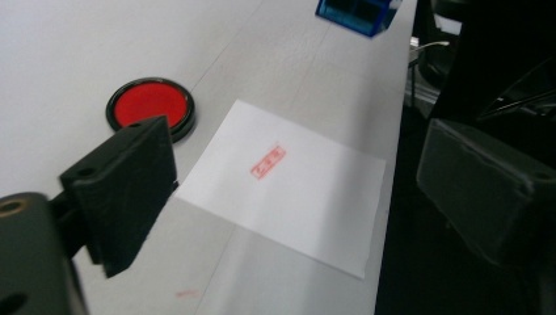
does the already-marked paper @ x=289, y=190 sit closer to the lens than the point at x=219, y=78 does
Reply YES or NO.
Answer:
YES
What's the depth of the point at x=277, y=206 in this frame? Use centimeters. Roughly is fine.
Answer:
about 22 cm
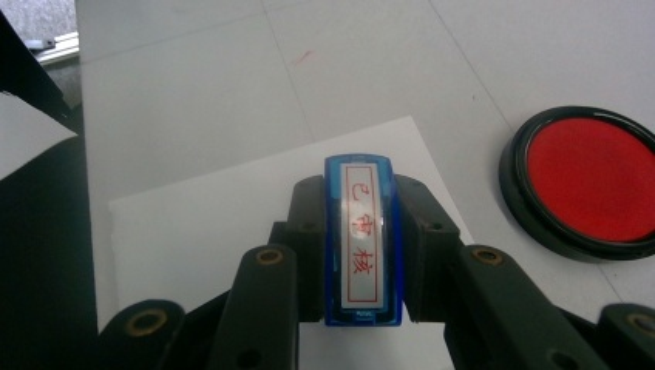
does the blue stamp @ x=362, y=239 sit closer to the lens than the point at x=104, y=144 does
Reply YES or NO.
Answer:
YES
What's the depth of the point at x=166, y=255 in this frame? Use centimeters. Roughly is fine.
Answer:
about 14 cm
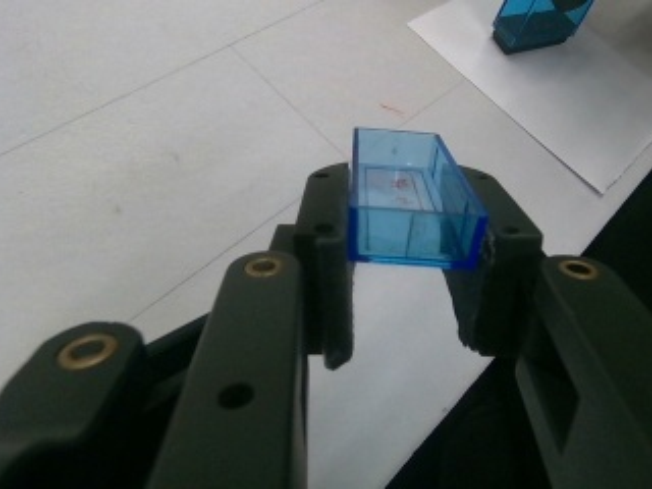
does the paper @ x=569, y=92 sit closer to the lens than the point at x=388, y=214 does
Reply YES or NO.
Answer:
NO
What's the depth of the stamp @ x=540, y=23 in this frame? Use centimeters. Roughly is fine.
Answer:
about 24 cm
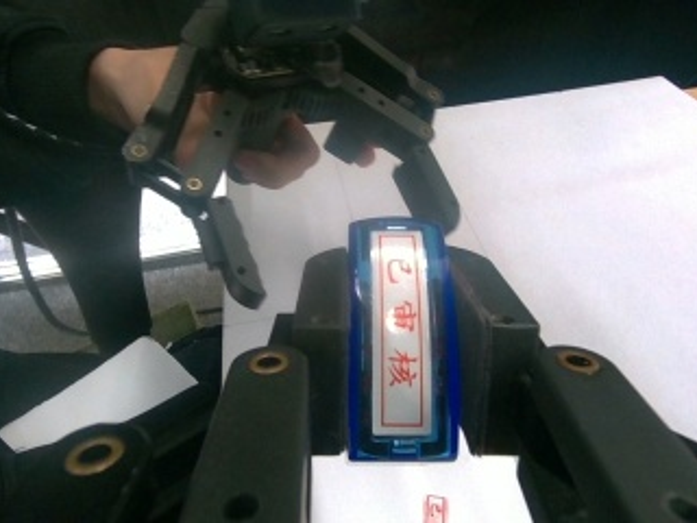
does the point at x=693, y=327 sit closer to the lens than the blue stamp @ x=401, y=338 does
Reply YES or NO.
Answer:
NO
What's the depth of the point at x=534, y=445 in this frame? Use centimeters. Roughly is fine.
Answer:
about 7 cm
